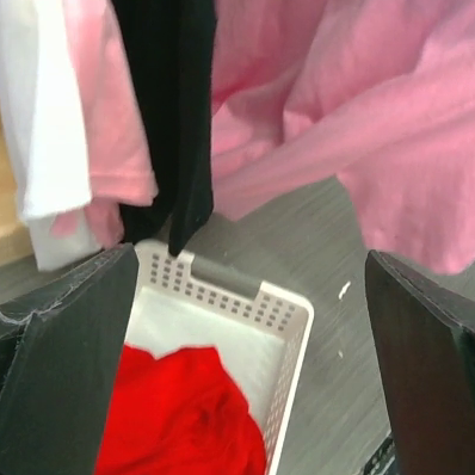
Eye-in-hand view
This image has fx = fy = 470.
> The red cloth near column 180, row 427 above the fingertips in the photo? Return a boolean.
false
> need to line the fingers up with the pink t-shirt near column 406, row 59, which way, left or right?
right
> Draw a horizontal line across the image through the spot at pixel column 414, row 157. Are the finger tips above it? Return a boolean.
false
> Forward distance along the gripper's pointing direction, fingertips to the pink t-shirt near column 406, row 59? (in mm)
262 mm
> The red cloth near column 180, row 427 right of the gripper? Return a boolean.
false
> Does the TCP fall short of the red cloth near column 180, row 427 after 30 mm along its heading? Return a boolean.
false
